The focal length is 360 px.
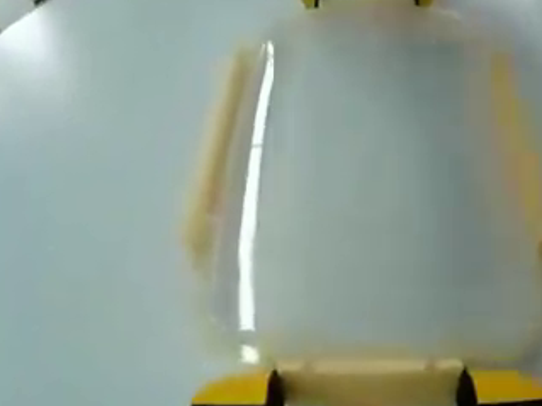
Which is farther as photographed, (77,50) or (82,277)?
(77,50)

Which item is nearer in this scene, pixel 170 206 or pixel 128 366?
pixel 128 366

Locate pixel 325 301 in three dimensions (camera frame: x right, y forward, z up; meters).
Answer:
(0.020, 0.132, -0.037)

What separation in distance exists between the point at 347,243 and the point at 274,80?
0.105m

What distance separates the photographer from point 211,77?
21.1cm

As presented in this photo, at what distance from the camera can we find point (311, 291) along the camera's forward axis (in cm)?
13.6

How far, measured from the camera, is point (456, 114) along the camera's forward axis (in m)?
0.155

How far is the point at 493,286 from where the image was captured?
11.5cm

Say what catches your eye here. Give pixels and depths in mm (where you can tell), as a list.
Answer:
- round white desk (31, 310)
- long side latch (216, 165): 176 mm

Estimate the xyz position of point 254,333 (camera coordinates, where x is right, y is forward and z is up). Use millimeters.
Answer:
(-8, 134, -50)

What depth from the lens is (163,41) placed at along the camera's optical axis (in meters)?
0.247

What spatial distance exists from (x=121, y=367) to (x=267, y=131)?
0.132 metres

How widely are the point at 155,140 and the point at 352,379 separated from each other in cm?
15.8

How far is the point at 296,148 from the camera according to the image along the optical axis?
0.169m

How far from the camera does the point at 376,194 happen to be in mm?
147

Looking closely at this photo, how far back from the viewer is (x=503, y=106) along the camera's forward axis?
5.91 inches

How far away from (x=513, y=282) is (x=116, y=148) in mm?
216

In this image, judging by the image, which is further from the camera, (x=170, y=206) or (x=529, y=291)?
(x=170, y=206)
